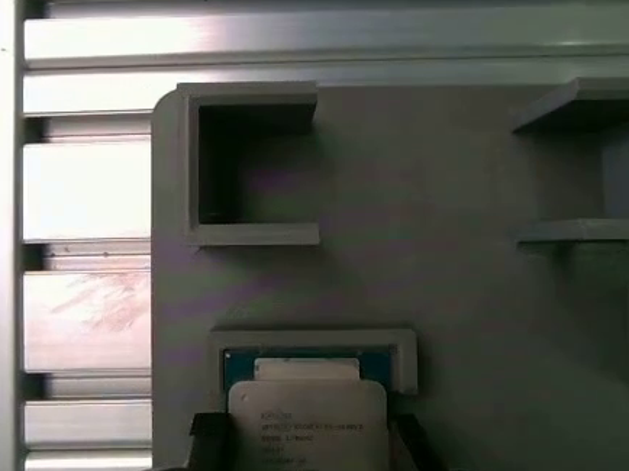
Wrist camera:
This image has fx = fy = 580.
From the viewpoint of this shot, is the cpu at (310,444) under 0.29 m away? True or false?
True
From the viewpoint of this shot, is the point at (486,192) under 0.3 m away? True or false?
True
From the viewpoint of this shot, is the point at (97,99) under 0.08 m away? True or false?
False
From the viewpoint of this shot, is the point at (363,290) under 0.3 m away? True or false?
True
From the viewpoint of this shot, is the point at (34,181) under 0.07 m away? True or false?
False
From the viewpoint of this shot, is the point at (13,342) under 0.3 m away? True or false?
True
